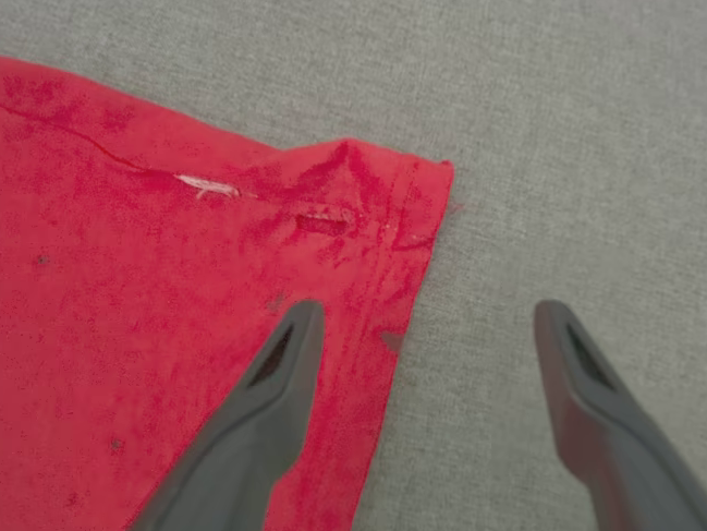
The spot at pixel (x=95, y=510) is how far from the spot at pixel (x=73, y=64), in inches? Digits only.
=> 5.9
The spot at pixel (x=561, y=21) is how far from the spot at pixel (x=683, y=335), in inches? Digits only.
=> 5.6
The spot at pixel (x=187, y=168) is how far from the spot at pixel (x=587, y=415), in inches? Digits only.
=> 6.0
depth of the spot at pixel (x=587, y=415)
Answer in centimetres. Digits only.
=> 7.5
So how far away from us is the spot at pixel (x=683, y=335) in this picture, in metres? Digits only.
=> 0.184
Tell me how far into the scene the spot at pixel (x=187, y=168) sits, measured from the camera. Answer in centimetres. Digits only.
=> 18.5
